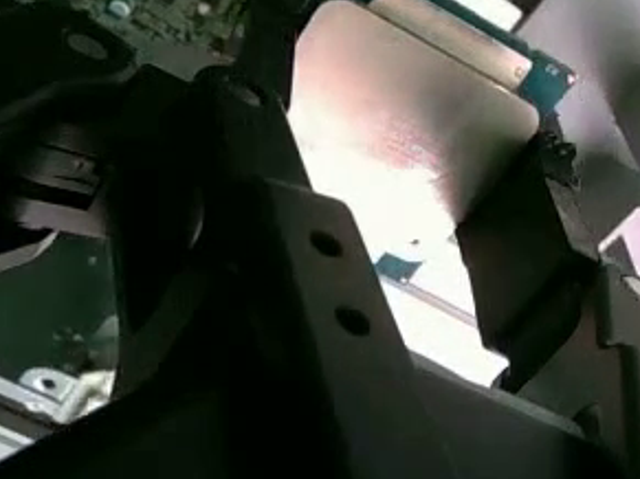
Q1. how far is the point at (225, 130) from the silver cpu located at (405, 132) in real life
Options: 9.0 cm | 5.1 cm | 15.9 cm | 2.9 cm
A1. 5.1 cm

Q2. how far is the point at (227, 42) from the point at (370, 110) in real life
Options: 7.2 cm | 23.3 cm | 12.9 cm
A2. 23.3 cm

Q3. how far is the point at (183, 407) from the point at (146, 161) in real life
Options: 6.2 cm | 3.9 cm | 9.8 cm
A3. 3.9 cm

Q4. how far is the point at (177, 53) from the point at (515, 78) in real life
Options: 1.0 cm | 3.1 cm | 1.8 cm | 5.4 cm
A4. 5.4 cm

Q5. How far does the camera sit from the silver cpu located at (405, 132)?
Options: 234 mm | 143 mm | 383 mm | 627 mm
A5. 143 mm

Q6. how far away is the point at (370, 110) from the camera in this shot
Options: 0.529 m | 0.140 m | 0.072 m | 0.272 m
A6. 0.140 m

